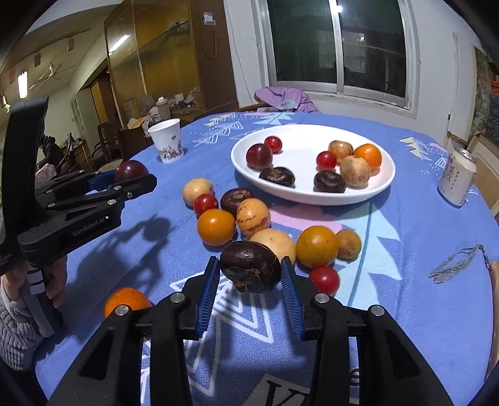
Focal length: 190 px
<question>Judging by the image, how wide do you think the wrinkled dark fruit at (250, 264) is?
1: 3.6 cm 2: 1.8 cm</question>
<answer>1</answer>
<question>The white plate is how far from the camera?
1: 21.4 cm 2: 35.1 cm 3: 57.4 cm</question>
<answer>2</answer>
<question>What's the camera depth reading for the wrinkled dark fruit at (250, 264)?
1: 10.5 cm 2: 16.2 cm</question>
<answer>1</answer>
